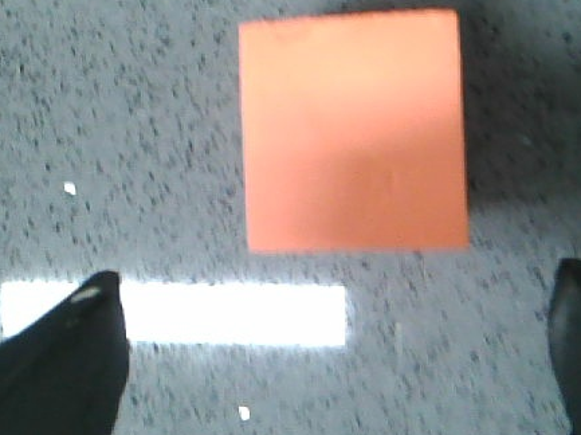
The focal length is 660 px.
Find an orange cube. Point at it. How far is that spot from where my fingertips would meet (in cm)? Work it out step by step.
Where the fingertips would meet: at (353, 316), depth ≈ 11.7 cm
Orange cube: at (354, 156), depth ≈ 17.7 cm
Forward = object depth - fingertip depth = 17.7 - 11.7 = 6.0 cm
Right of the fingertips ≈ 0.2 cm
Down from the fingertips ≈ -2.6 cm
Total distance = √(forward² + right² + down²) = √(6.0² + 0.2² + (-2.6)²) = 6.5 cm
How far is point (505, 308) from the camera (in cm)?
23.0
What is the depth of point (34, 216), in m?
0.249
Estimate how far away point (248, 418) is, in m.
0.239
